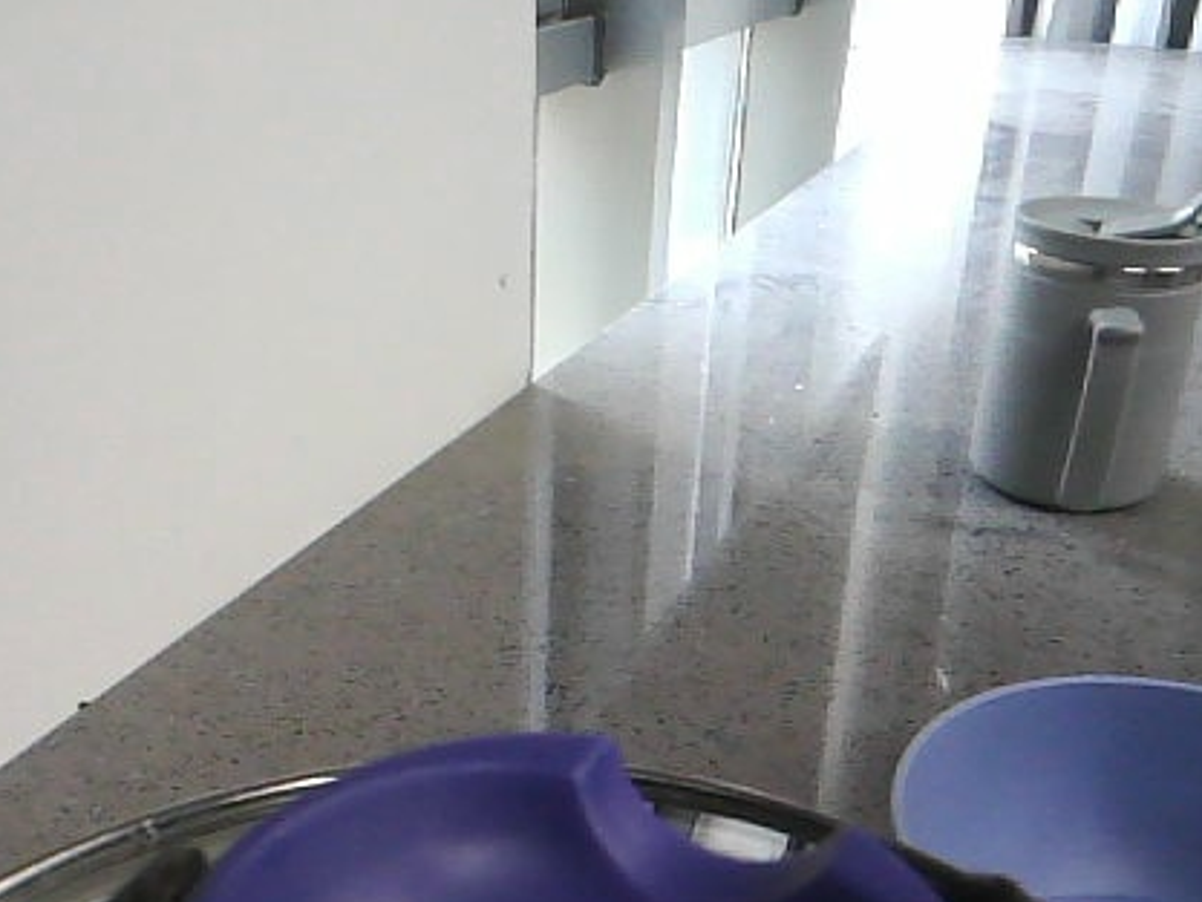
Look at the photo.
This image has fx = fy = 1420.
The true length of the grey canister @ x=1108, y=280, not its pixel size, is 140 mm.
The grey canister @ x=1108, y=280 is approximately 78 mm in width.
